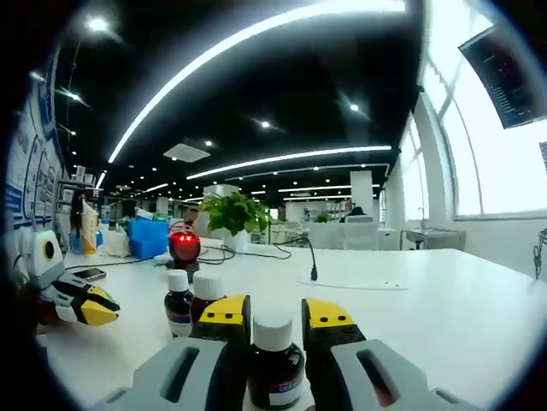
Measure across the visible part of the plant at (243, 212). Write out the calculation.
True size: about 28.4 cm
Edge pixels: (209, 216), (265, 210)
Size in pixels = sqrt((265 - 209)^2 + (216 - 210)^2) = 56 px
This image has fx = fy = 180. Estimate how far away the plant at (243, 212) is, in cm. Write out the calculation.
Depth = focal length * true size / size in pixels = 180 * 28.4 / 56 = 91.3 cm
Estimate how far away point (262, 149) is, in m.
4.081
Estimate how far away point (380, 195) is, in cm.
529.7
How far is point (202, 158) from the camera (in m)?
4.284
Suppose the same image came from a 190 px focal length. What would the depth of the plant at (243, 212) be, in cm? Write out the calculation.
Depth = focal length * true size / size in pixels = 190 * 28.4 / 56 = 96.4 cm
